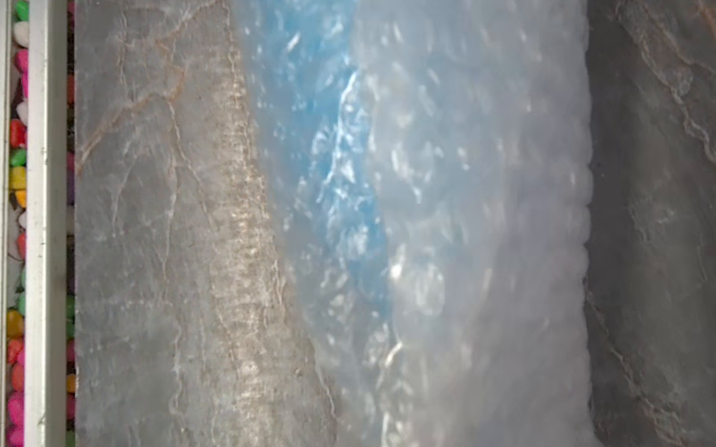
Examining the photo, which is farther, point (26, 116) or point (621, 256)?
point (26, 116)

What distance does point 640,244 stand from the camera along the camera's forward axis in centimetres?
17.6

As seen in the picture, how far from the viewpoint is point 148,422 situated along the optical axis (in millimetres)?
201

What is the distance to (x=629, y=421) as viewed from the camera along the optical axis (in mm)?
171

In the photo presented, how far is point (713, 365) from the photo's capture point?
0.549ft

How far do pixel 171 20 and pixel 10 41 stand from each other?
0.244ft

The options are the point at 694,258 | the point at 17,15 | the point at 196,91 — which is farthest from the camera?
the point at 17,15

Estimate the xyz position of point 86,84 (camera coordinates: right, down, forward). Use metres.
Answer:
(-0.111, -0.054, 0.219)

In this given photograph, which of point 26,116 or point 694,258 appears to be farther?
point 26,116

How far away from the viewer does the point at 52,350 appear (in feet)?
0.70

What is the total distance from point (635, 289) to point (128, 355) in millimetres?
195

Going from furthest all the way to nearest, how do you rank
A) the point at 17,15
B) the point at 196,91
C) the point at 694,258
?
the point at 17,15
the point at 196,91
the point at 694,258

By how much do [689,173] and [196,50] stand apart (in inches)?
7.90

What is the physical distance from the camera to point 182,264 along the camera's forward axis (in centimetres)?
20.5

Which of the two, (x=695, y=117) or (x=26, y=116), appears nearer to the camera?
(x=695, y=117)

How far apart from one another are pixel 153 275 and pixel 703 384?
0.692 feet

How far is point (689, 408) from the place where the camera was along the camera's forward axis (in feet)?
0.55

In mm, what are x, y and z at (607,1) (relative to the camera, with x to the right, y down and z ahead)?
(99, -82, 186)

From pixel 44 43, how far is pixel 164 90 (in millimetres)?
58

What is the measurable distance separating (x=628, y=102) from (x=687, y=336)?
3.33 inches

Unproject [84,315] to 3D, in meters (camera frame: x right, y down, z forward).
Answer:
(-0.106, 0.034, 0.209)

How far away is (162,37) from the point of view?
0.22 meters

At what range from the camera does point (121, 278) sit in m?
0.21
